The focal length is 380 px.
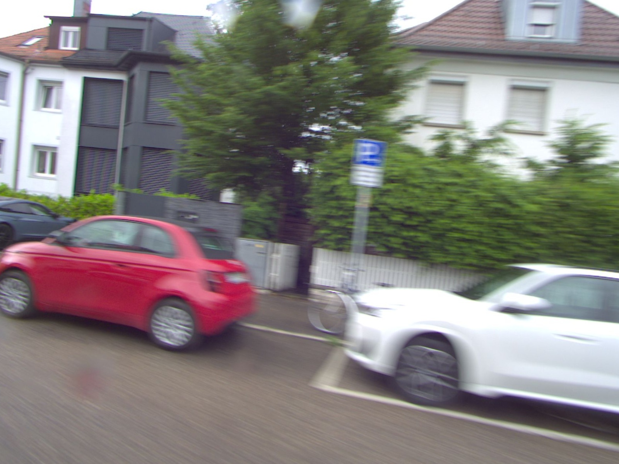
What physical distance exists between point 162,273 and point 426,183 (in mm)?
5531

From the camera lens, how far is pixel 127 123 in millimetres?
17692

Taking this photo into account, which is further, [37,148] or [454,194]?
[37,148]

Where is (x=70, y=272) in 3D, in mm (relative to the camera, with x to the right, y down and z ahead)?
(-3016, 494, 4863)

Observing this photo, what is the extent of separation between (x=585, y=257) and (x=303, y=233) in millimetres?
6682

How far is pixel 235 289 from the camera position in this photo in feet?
16.6

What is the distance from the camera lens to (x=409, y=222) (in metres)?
7.81

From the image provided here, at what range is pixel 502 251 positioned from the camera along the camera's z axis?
757 cm

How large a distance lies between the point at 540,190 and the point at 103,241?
7753 mm

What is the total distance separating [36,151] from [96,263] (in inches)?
724

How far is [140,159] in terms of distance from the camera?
1643cm

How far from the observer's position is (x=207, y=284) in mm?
4577

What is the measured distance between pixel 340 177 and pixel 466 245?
9.59 feet

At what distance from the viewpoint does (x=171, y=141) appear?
16.3 m

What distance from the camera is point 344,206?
8.24m

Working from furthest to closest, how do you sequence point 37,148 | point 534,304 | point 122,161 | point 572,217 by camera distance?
point 37,148, point 122,161, point 572,217, point 534,304

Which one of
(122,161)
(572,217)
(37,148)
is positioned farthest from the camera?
(37,148)

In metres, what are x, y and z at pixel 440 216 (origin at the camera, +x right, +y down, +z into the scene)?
(2.69, -0.31, 7.78)

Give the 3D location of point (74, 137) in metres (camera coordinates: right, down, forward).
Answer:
(-11.14, -4.30, 18.45)

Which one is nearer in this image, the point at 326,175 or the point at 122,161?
the point at 326,175

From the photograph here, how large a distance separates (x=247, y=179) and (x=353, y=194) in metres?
3.78

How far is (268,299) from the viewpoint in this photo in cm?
842

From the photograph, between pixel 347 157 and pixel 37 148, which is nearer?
pixel 347 157
